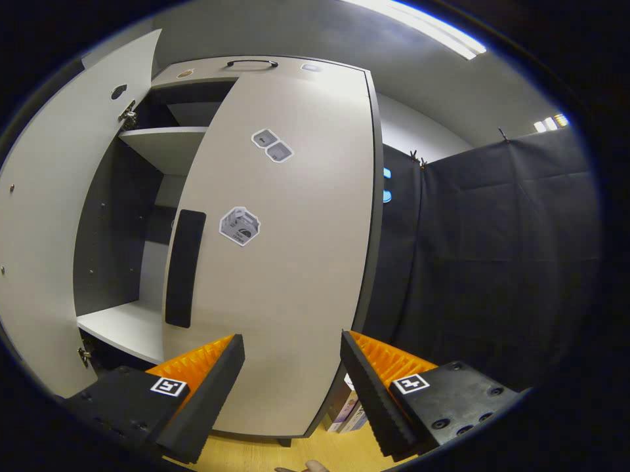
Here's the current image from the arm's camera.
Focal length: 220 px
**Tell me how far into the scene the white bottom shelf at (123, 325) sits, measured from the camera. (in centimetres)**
25.3 centimetres.

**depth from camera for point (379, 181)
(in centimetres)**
29.2 centimetres.

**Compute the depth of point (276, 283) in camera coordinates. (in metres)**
0.246 metres.

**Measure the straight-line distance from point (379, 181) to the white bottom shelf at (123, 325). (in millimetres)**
568 millimetres.

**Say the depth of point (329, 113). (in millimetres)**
290 millimetres.

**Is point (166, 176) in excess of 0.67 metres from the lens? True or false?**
False.

